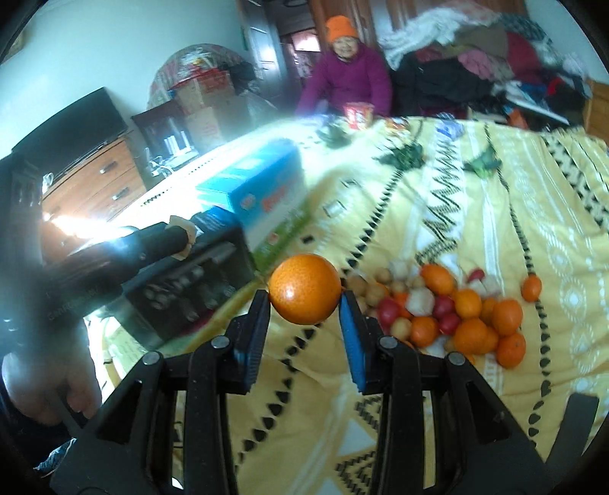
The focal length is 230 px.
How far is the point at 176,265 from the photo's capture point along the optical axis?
0.219 meters

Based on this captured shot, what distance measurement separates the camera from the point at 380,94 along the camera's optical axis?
1.016 metres

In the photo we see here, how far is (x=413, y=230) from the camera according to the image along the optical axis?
367 millimetres

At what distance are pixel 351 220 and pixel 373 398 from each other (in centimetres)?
29.9

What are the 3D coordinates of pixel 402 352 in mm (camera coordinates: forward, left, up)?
(69, -35, -38)

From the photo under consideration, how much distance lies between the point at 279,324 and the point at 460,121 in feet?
3.902

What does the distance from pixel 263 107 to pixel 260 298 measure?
2.146 metres

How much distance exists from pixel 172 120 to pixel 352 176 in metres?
1.727

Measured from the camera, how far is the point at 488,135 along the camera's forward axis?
2.219 ft

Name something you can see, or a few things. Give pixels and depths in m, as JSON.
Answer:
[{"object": "black box", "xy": [190, 289], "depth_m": 0.241}]

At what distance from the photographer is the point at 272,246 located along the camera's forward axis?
0.376 m

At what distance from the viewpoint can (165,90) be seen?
54.09 inches

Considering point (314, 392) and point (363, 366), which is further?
point (314, 392)

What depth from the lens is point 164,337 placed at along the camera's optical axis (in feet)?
0.759

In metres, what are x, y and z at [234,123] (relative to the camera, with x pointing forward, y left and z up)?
(1.634, 0.522, 0.944)

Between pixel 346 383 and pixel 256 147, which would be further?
pixel 256 147

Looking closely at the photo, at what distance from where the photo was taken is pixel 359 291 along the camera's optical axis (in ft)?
0.913

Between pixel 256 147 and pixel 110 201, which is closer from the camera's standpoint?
pixel 256 147
